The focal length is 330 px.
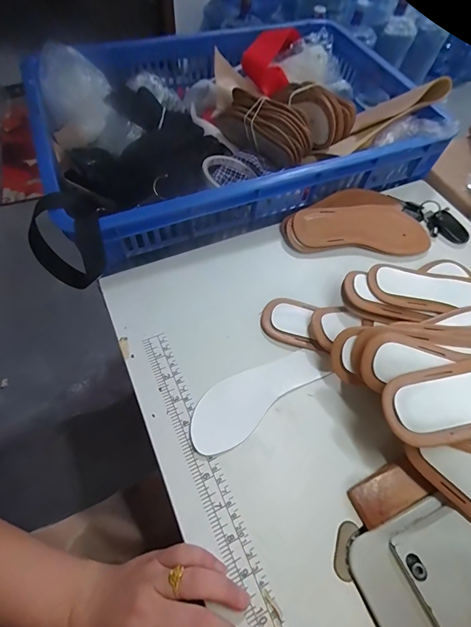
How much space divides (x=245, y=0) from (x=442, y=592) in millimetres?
1962

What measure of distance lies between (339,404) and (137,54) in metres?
0.642

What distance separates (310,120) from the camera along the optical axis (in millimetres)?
505

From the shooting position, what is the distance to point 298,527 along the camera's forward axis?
0.291m

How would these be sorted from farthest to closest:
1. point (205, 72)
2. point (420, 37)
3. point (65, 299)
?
point (420, 37), point (65, 299), point (205, 72)

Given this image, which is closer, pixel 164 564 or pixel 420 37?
pixel 164 564

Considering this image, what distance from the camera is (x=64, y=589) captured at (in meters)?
0.276

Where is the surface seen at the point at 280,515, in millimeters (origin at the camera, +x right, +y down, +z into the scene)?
(40, 178, 295)

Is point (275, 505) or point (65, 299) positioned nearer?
point (275, 505)

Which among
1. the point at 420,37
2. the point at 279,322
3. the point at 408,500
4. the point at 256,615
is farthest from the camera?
the point at 420,37

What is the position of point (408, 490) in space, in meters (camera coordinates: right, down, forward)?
(0.155, 0.159, 0.301)

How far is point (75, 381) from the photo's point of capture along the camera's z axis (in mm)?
1059

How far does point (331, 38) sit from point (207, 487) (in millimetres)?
771

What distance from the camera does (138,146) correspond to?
497mm

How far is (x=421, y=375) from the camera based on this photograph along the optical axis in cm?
28.6

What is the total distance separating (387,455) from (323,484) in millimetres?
70

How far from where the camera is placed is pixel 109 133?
0.538 m

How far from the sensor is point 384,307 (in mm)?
365

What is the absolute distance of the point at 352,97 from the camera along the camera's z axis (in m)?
0.638

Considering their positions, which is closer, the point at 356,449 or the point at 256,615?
the point at 256,615

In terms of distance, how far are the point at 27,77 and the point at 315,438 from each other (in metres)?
0.623

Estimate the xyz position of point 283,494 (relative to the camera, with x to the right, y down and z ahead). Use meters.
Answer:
(0.044, 0.164, 0.304)

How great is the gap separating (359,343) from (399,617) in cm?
21.5
